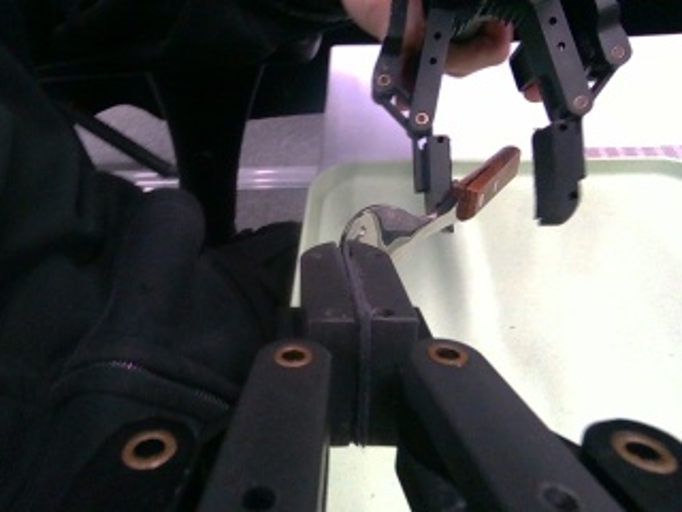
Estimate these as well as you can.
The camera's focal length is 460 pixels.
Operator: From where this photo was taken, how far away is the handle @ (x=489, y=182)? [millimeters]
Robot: Approximately 205 mm.
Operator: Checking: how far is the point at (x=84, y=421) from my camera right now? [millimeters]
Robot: Approximately 184 mm.
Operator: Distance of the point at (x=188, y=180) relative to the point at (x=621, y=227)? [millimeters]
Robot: Looks like 449 mm.
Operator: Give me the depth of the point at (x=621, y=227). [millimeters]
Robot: It's about 303 mm away.
